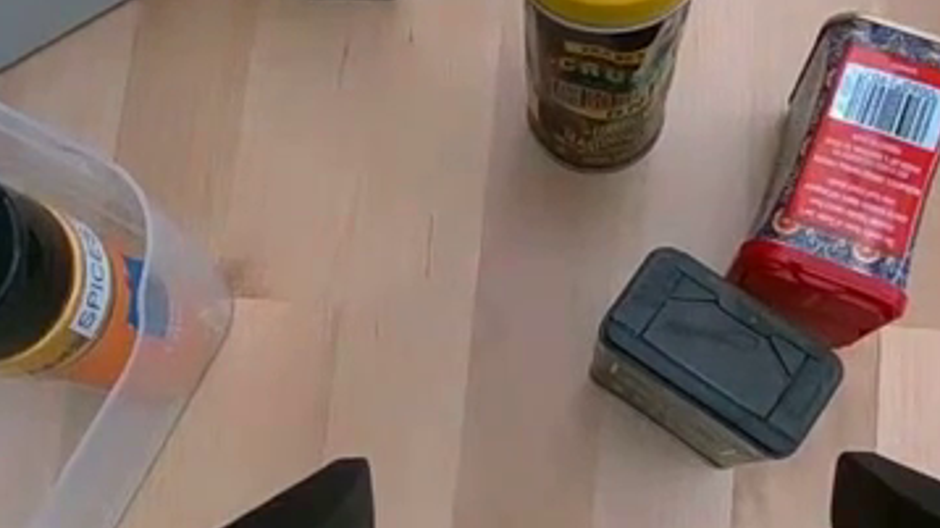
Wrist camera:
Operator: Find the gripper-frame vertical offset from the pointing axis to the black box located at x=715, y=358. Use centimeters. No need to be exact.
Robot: Move 2 centimeters down.
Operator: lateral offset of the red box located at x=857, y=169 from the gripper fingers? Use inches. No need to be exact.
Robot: It's 3 inches right.
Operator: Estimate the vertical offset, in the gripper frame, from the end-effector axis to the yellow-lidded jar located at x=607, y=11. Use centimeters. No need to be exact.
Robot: Shift 6 centimeters up.
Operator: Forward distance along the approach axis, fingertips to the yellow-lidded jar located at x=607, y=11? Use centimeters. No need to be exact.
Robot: Still 13 centimeters.
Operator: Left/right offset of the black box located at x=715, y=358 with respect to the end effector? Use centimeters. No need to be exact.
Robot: 4 centimeters right.
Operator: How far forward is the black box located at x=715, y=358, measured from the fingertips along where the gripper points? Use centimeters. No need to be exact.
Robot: 10 centimeters along the approach axis.
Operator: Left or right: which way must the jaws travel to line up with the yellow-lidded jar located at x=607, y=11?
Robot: Right, no doubt.
